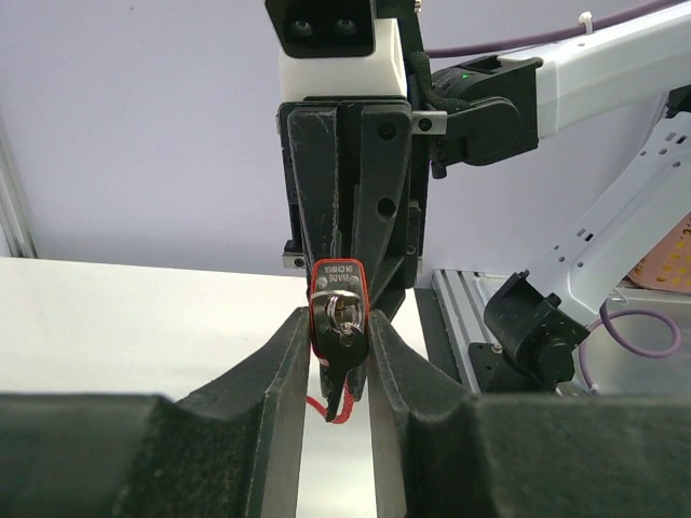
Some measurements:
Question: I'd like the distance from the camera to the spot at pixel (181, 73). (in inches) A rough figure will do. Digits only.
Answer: 24

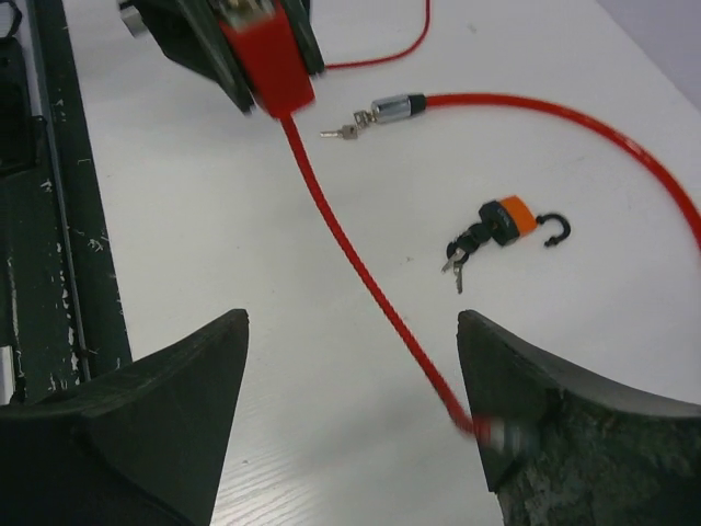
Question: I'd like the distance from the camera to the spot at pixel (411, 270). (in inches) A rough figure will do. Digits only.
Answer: 16

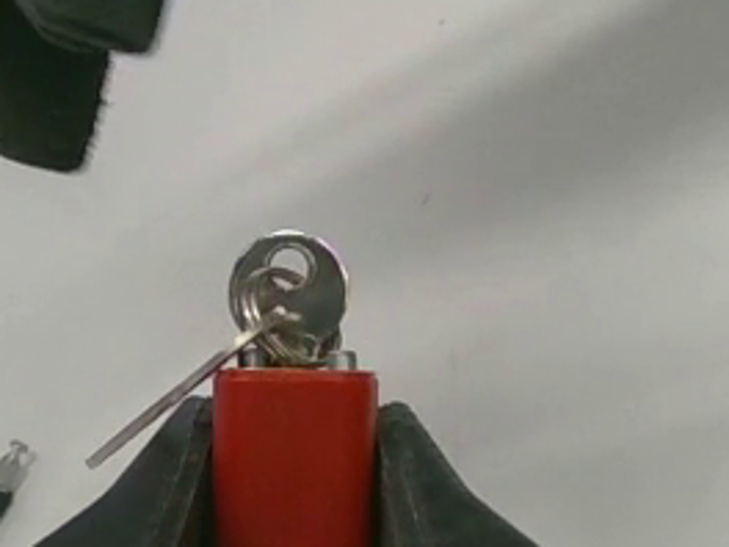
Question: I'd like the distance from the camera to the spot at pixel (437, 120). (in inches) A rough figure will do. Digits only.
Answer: 17

